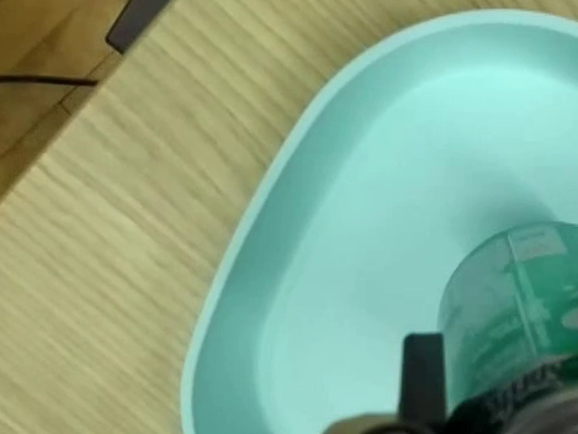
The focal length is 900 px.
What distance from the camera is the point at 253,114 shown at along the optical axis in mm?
275

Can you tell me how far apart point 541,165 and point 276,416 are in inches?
4.66

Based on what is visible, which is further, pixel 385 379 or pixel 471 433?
pixel 385 379

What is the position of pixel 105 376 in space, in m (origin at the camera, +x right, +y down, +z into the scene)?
(-0.059, 0.053, 0.305)

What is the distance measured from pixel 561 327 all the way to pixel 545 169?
11.6 cm

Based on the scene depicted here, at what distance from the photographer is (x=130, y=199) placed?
0.947ft

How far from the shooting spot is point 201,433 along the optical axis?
0.928ft

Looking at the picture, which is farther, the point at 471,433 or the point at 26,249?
the point at 26,249

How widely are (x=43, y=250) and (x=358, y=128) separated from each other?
108 mm

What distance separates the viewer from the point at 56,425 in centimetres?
31.3

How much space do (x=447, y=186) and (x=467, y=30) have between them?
1.87 inches

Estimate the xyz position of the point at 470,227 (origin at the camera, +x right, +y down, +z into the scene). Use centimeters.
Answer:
(5.5, 0.3, 26.9)

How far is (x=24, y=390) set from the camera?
0.312 m

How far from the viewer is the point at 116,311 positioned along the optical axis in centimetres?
29.9

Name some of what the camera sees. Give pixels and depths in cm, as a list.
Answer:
- can [573, 312]: 15.6 cm

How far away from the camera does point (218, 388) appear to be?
289 millimetres

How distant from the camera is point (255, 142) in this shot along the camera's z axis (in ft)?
0.910

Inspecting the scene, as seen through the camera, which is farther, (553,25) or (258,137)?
(258,137)
